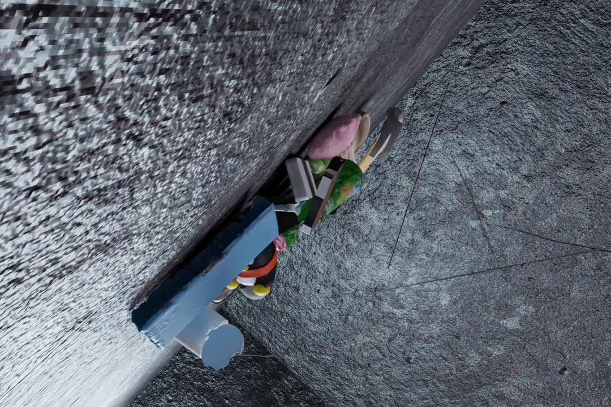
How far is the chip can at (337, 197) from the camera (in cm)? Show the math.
Edge pixels: (359, 166), (277, 249)
Physical span across the line of sight ≈ 22.2 cm
Span in pixels = √((359 − 277)² + (249 − 166)²) = 117 px
Focal length ≈ 520 px
Depth = focal length × physical span / span in pixels = 520 × 22.2 / 117 = 98.7 cm
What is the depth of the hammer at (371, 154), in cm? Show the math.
Edge pixels: (394, 107), (328, 212)
Physical span across the line of sight ≈ 29.3 cm
Span in pixels = √((394 − 328)² + (212 − 107)²) = 124 px
Depth = focal length × physical span / span in pixels = 520 × 29.3 / 124 = 122.9 cm
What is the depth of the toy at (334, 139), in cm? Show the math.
Edge pixels: (312, 159), (358, 113)
Physical span across the line of sight ≈ 10.3 cm
Span in pixels = √((358 − 312)² + (159 − 113)²) = 65 px
Depth = focal length × physical span / span in pixels = 520 × 10.3 / 65 = 82.4 cm
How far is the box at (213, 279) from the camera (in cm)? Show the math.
Edge pixels: (143, 334), (274, 206)
Physical span across the line of sight ≈ 25.2 cm
Span in pixels = √((274 − 143)² + (334 − 206)²) = 183 px
Depth = focal length × physical span / span in pixels = 520 × 25.2 / 183 = 71.6 cm
